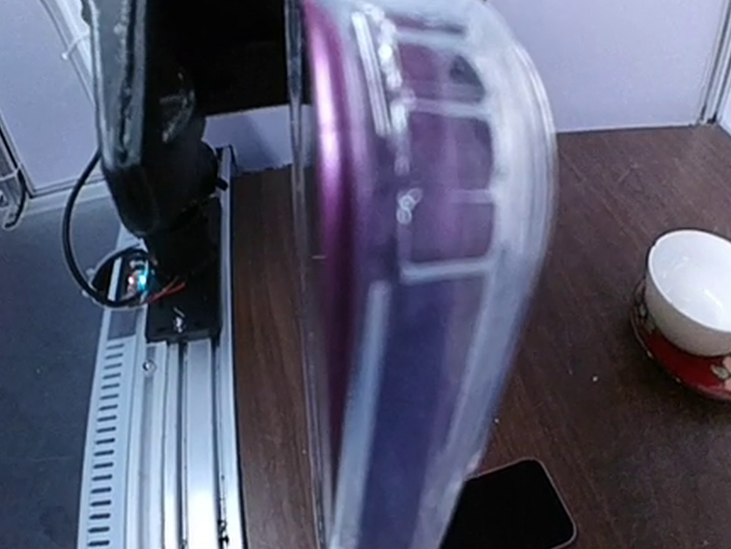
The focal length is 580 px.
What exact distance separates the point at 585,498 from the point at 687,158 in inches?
20.10

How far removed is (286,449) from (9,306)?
1.176 ft

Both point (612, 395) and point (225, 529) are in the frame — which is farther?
point (612, 395)

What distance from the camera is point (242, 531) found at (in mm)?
364

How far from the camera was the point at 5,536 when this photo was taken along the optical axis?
35.4 centimetres

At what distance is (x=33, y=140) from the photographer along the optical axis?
63.3cm

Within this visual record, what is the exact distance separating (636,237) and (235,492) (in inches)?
18.13

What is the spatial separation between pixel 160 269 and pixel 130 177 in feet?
1.545

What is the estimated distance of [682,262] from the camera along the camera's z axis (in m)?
0.459

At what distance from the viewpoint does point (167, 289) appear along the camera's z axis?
0.516m

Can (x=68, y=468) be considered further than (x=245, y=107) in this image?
Yes

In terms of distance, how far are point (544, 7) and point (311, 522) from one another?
0.629 metres

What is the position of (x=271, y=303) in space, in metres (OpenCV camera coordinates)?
(-0.086, 0.026, 0.520)

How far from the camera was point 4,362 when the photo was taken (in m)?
0.480

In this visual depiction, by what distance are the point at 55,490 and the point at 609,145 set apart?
71.7 cm

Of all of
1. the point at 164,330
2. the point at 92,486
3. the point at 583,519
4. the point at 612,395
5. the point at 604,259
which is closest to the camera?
the point at 583,519

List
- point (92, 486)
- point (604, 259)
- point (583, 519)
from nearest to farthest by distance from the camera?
point (583, 519)
point (92, 486)
point (604, 259)

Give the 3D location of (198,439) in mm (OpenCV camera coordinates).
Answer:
(-129, 125, 417)

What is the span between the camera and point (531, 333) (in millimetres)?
476

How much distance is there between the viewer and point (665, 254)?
45.1 cm

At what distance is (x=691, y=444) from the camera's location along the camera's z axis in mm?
386

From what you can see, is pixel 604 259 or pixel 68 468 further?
pixel 604 259

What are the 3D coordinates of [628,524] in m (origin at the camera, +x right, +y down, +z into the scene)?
(0.185, 0.171, 0.347)
